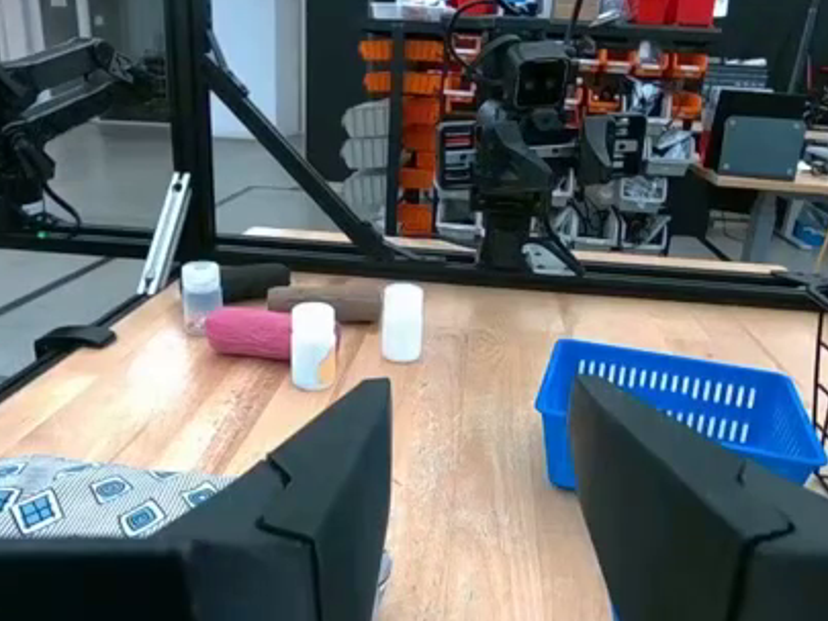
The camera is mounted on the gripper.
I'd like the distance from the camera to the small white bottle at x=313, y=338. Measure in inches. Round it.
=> 19 inches
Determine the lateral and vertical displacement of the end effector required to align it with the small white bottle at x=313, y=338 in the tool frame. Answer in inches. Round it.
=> left by 4 inches; down by 6 inches
